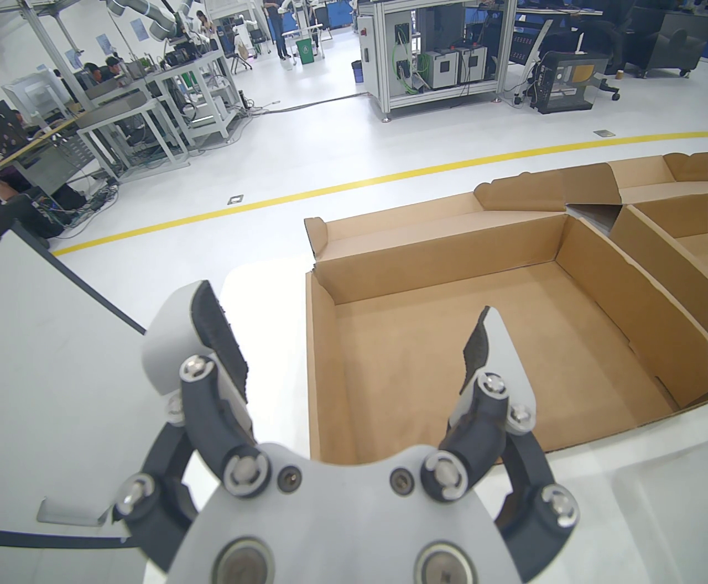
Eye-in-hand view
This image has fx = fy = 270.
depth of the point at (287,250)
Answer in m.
1.60 m or so.
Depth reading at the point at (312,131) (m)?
The camera is 2.91 m from the point at (312,131).
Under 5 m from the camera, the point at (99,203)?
Yes.
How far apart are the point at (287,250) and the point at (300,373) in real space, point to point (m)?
It comes to 1.38 m.
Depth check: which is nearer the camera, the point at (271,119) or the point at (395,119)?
The point at (395,119), I think.
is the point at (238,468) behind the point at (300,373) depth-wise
No.
